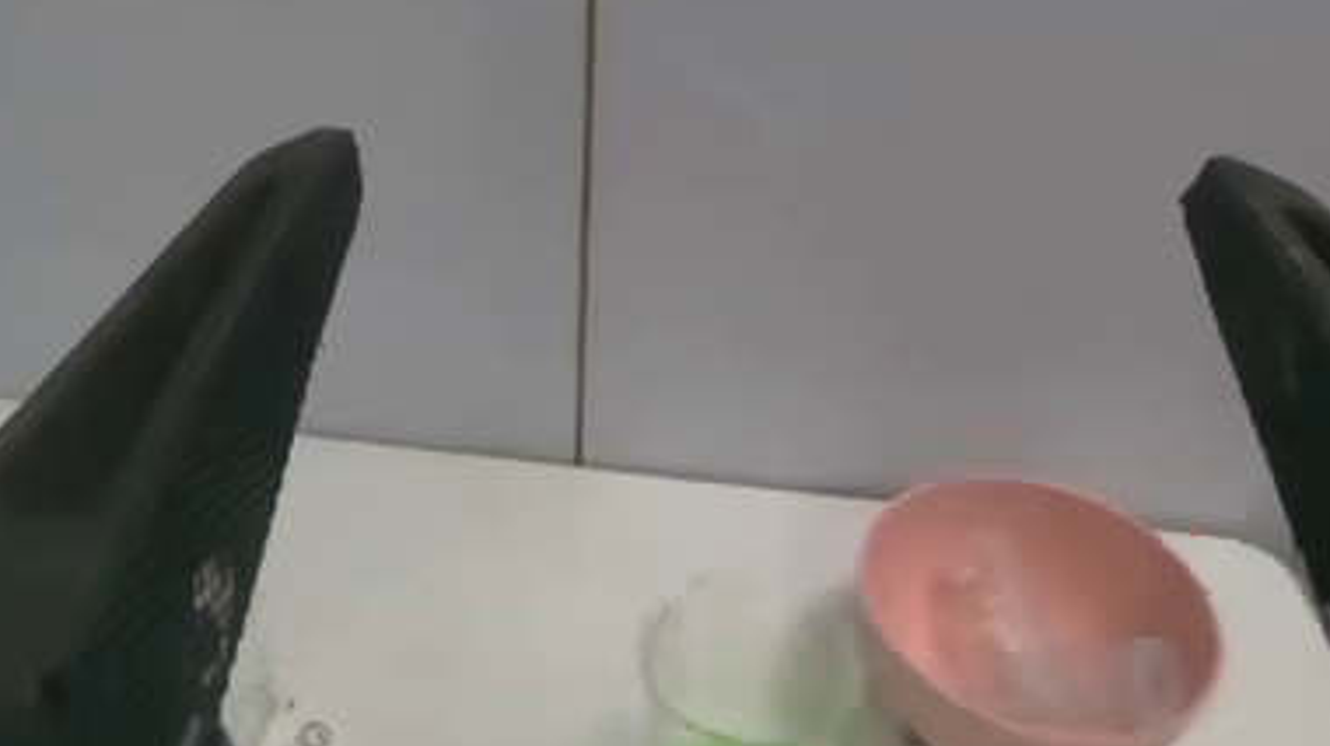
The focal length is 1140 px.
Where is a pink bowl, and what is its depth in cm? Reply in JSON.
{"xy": [1100, 597], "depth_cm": 52.1}
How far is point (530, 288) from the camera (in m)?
0.589
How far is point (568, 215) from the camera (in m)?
0.567
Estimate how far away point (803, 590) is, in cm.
56.7
